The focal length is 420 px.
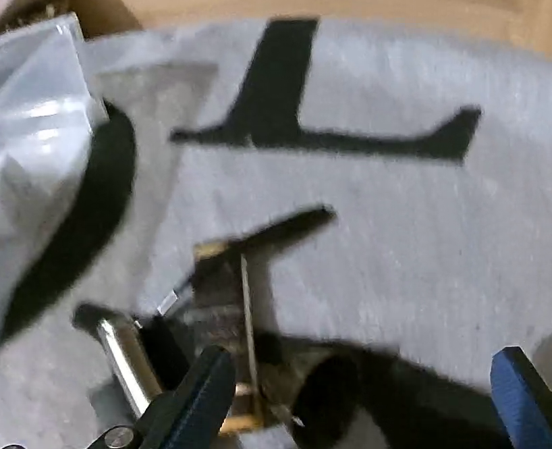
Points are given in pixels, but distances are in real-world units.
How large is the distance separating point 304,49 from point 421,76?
0.084 meters

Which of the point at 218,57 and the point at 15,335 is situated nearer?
the point at 15,335

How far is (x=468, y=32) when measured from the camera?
0.307 m

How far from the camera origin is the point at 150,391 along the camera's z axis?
0.432ft

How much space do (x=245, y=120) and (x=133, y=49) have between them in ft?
0.486

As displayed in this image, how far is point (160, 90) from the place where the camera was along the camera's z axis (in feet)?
0.865

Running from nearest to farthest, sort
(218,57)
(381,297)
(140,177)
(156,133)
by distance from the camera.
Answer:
(381,297) < (140,177) < (156,133) < (218,57)

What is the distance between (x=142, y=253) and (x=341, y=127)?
12.2 cm

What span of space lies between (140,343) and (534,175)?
0.660ft

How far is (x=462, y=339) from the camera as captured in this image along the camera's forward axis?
0.456 ft

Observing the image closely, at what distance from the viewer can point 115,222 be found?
0.197m

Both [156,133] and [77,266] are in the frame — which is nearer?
[77,266]

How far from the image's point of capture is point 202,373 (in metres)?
0.095

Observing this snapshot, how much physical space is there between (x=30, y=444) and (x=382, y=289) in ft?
0.524

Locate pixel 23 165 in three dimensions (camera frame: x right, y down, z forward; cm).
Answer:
(-16.9, -4.0, 23.7)

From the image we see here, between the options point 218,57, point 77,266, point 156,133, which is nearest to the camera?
point 77,266

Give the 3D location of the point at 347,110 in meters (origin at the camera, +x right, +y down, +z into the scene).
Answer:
(0.039, -0.065, 0.230)

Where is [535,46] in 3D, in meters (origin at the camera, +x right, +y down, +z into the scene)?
(0.202, -0.151, 0.269)

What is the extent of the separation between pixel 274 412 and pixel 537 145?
0.194 meters

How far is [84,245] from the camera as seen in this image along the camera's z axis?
7.48 inches

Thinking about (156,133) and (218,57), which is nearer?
(156,133)

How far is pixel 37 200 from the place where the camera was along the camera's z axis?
215mm

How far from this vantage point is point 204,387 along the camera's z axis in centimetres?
9.1
